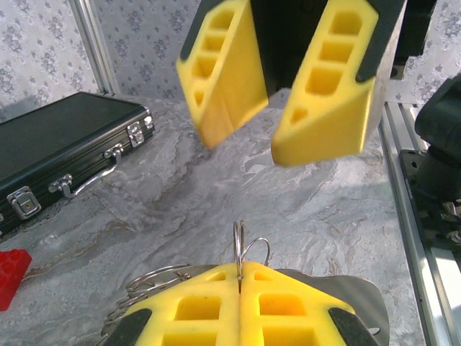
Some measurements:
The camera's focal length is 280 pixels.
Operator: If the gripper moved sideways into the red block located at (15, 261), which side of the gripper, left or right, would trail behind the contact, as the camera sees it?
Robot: Right
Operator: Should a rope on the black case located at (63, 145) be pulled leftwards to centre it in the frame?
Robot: No
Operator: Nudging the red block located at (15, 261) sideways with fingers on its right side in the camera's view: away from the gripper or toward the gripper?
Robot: Away from the gripper
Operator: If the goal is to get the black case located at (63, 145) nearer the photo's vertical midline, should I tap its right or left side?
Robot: Left
